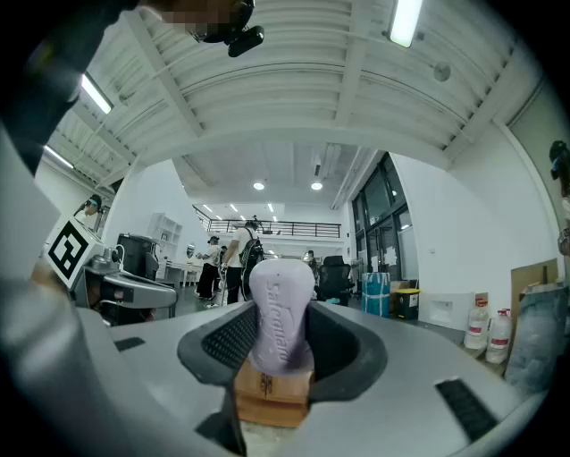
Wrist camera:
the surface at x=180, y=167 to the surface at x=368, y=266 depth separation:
3.1 ft
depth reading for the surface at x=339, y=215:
21.7 ft
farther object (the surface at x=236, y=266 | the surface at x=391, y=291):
the surface at x=391, y=291
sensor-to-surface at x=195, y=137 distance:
4.6 ft
